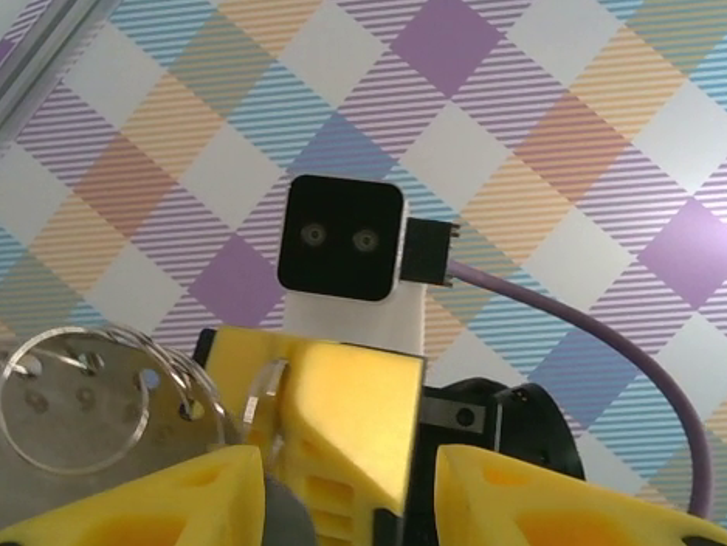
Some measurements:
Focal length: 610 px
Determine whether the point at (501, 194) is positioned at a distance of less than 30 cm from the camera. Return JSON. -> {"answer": false}
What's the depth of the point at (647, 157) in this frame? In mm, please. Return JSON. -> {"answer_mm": 655}
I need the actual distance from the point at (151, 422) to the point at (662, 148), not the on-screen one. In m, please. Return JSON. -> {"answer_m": 0.674}
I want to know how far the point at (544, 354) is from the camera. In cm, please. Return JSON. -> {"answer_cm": 68.1}
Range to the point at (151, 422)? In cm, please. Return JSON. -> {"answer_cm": 10.5}
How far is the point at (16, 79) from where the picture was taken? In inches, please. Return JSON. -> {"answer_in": 25.4}
